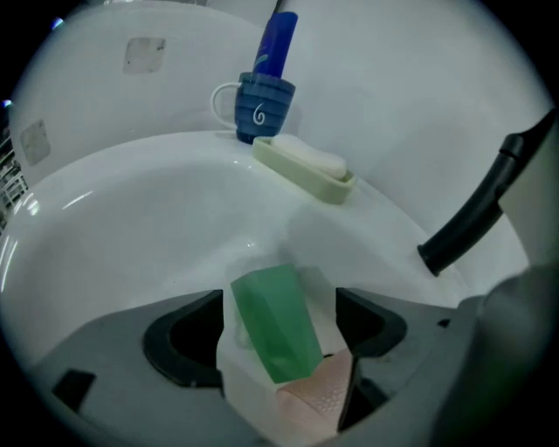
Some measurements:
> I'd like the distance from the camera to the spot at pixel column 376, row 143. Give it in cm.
around 16.8 centimeters
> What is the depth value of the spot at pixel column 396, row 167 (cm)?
around 16.0 centimeters
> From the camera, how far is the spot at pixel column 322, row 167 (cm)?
around 11.9 centimeters
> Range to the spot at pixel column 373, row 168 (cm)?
around 18.7 centimeters
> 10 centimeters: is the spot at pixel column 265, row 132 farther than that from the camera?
yes
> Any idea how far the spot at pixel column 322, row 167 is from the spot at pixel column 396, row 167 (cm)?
around 15.4 centimeters
